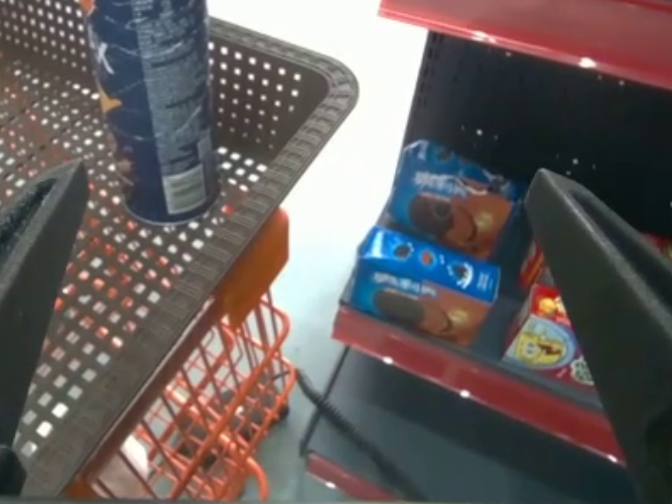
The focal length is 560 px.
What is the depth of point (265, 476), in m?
1.00
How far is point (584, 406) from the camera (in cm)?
58.6
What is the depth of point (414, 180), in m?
0.69
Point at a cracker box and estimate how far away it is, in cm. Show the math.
Location: (423, 285)
Edges: (357, 263), (487, 309)
Apparent size = sqrt((487 - 357)^2 + (309 - 263)^2) = 138 px
True size: about 13.9 cm
Distance from the camera = focal length * true size / apparent size = 560 * 13.9 / 138 = 56.4 cm
